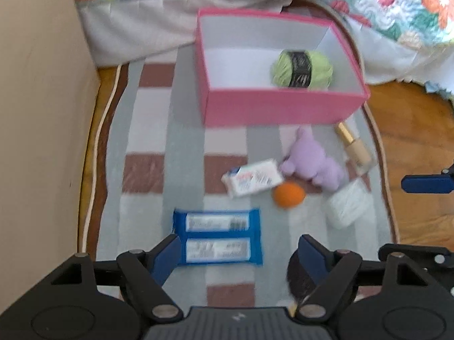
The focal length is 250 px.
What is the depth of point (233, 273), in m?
0.35
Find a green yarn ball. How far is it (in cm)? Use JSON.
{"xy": [321, 66], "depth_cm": 41.6}
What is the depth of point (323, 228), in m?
0.39
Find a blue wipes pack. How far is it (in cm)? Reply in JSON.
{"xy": [213, 237], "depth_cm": 34.1}
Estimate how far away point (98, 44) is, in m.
0.36
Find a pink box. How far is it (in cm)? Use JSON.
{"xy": [239, 45], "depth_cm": 46.9}
